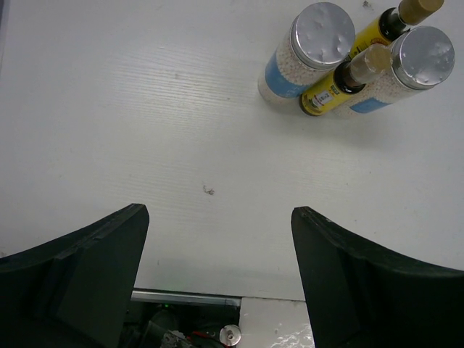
(1) How far ahead of your fingertips is the yellow-labelled bottle at <345, 81>, counting only the way the gripper faces?
Solution: 174 millimetres
(2) How far ahead of your fingertips is the yellow label at <371, 35>, counting only the way the gripper faces?
Solution: 245 millimetres
(3) How far ahead of your fingertips is the silver lid at <322, 29>, counting only the way the gripper faces?
Solution: 175 millimetres
(4) How far ahead of your fingertips is the white silver-lidded jar at <317, 43>, counting only the way the gripper faces?
Solution: 165 millimetres
(5) what's the side-to-side gap from the fingers to the yellow-labelled bottle at <345, 81>
Solution: right 121 millimetres
(6) which way to nudge the arm for the yellow label at <371, 35>, left or right
Solution: right
(7) How far left/right must the TCP travel to sit in line with the white silver-lidded jar at <317, 43>?
Solution: right 82 millimetres
